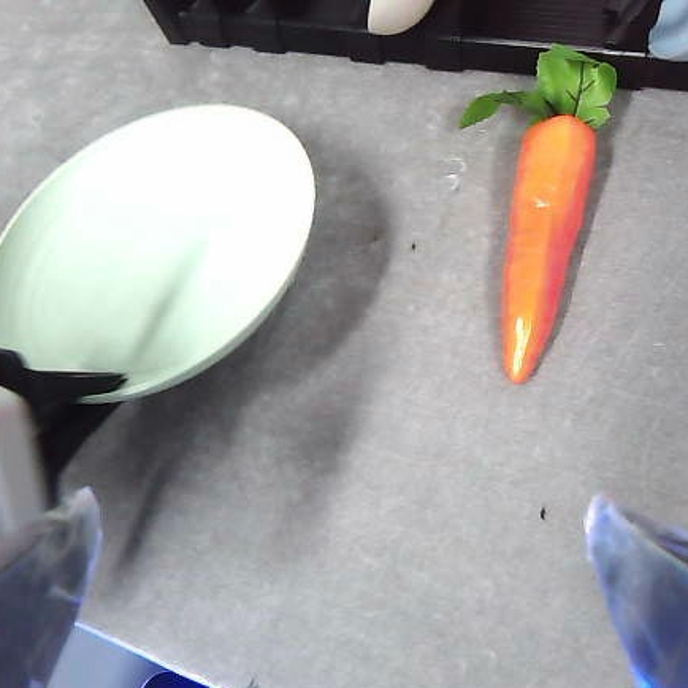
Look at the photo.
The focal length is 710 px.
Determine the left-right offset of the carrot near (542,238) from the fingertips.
Right by 9.6 cm.

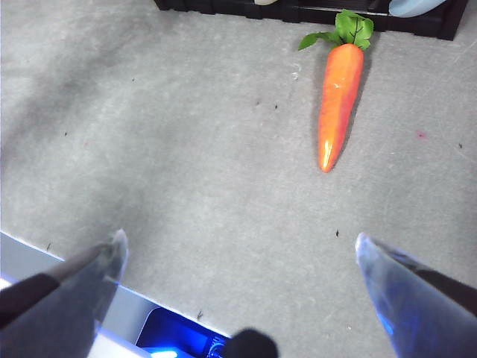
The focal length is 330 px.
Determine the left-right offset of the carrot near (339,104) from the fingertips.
Right by 9.9 cm.

